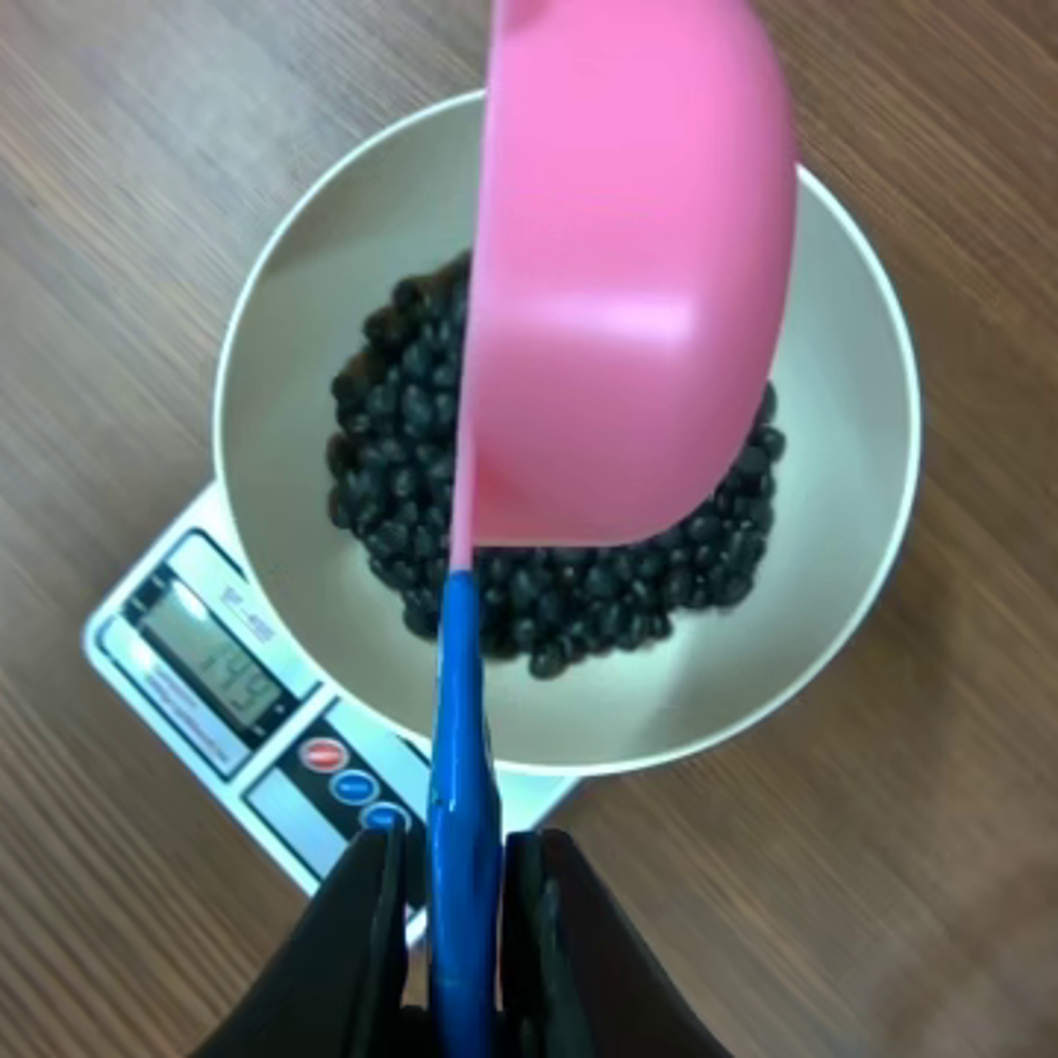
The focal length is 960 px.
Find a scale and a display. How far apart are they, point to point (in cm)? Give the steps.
Scale: at (312, 774), depth ≈ 31.0 cm
Display: at (233, 680), depth ≈ 31.4 cm
Difference across the image ≈ 4.0 cm
Depth difference = 31.4 - 31.0 = 0.4 cm
Total distance = sqrt(difference across the image^2 + depth difference^2) = sqrt(4.0^2 + 0.4^2) = 4.0 cm
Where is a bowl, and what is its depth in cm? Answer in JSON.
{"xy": [639, 706], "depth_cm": 25.3}
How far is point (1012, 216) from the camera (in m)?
0.32
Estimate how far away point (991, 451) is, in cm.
31.6
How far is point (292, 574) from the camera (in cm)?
24.9
